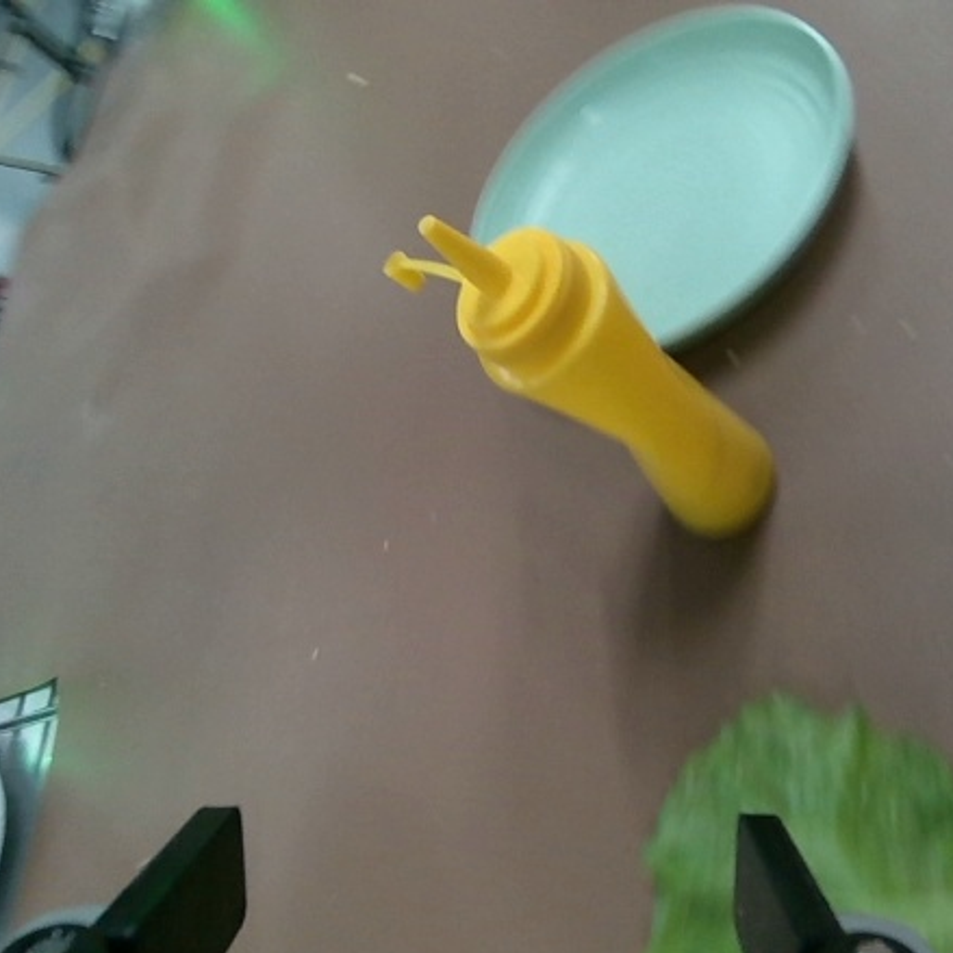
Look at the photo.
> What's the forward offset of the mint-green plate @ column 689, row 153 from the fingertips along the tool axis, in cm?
28.0
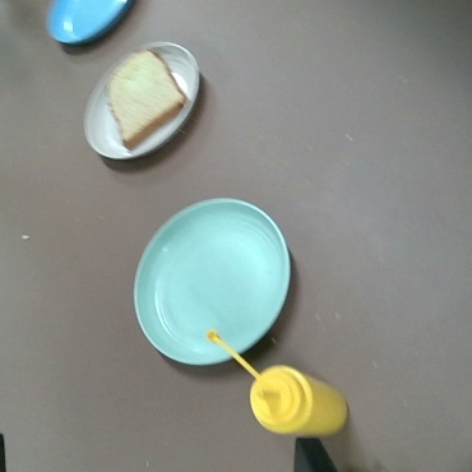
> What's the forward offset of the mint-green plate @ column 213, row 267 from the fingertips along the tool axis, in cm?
43.3
